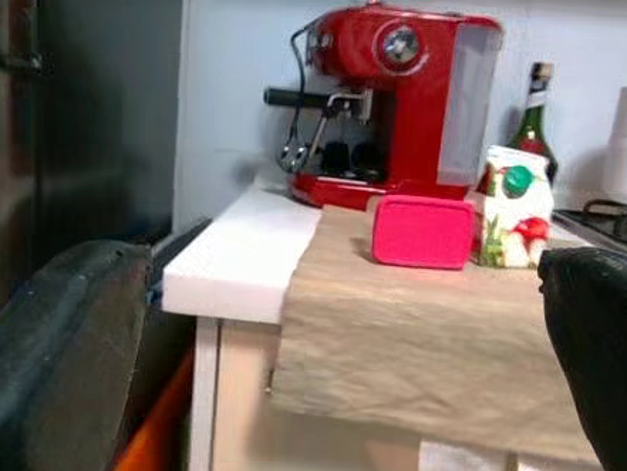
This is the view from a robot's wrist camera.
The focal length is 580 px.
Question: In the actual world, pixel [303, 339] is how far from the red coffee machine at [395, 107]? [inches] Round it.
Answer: Looks like 16 inches.

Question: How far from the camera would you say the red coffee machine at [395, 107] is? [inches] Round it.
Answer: It's roughly 30 inches from the lens.

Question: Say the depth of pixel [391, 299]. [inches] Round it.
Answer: About 18 inches.

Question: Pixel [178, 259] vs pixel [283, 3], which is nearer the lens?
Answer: Pixel [178, 259] is the nearer one.

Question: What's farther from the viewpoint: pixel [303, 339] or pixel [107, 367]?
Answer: Looks like pixel [303, 339].

